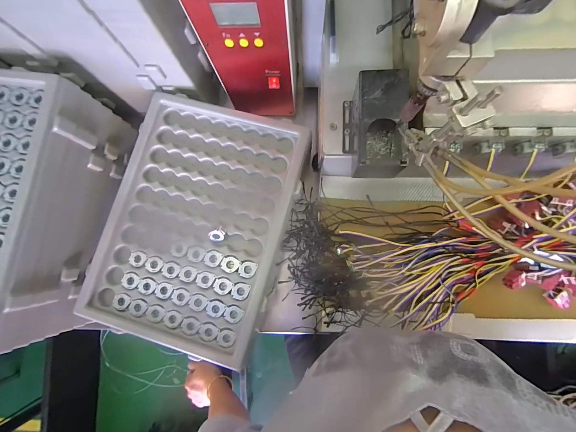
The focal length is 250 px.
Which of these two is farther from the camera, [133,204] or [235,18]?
[133,204]

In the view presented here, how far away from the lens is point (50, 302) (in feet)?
1.299

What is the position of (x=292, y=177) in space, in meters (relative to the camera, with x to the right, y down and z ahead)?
(0.007, -0.061, 0.410)

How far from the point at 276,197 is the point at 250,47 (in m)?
0.215

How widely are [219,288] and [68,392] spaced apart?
0.685 m

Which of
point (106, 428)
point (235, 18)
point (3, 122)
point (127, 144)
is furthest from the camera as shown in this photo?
point (106, 428)

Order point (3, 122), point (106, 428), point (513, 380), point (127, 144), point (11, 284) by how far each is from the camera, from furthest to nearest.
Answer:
point (106, 428), point (127, 144), point (3, 122), point (11, 284), point (513, 380)

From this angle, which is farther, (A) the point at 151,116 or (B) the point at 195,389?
(B) the point at 195,389

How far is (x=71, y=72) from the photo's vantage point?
44.2cm

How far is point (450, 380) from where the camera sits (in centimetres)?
22.5

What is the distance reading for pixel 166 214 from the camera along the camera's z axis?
0.434 meters

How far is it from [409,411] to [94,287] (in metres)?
0.468

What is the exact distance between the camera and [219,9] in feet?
0.970

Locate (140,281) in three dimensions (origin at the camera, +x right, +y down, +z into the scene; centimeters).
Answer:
(-24.1, 10.7, 41.8)

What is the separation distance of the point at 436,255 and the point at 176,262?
42.9cm

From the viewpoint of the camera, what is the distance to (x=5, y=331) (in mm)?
341

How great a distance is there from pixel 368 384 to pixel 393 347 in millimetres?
60

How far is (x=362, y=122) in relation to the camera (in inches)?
11.39

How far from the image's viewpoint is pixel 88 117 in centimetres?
42.0

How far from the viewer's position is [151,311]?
41.0 centimetres

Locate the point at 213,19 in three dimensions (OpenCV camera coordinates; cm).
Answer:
(-9.1, -23.8, 30.9)

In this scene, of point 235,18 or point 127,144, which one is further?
point 127,144

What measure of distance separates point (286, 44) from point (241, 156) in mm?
182
